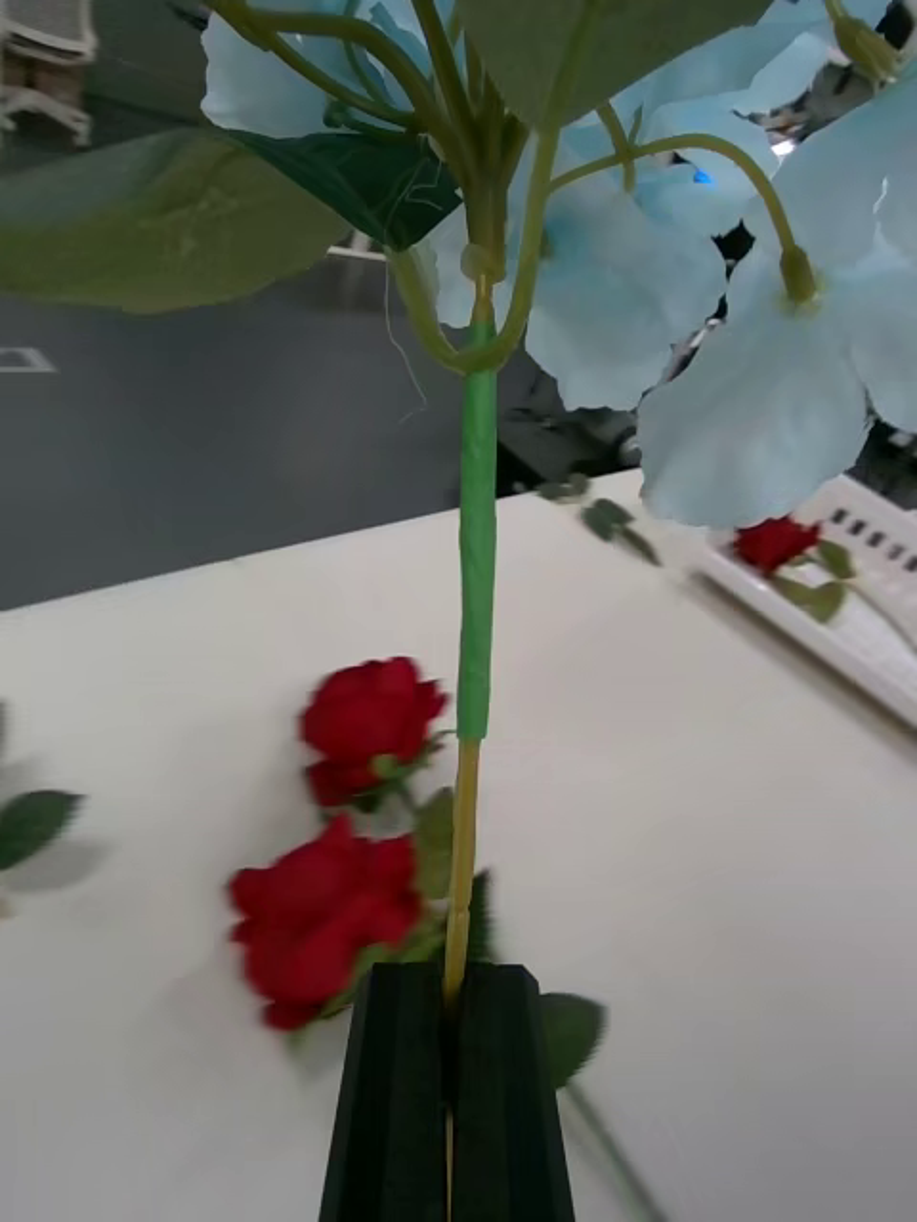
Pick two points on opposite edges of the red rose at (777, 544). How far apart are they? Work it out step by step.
Real span ~ 8.7 cm
Edges: (739, 559), (818, 530)
Apparent span = sqrt((818 - 739)**2 + (559 - 530)**2) = 84 px
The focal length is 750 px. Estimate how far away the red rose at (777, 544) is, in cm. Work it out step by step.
Depth = focal length * real span / apparent span = 750 * 8.7 / 84 = 77.7 cm
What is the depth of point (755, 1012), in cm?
40.1
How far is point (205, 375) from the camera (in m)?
2.64
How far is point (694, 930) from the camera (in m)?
0.43
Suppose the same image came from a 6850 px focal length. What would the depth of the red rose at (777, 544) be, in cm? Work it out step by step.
Depth = focal length * real span / apparent span = 6850 * 8.7 / 84 = 709.5 cm
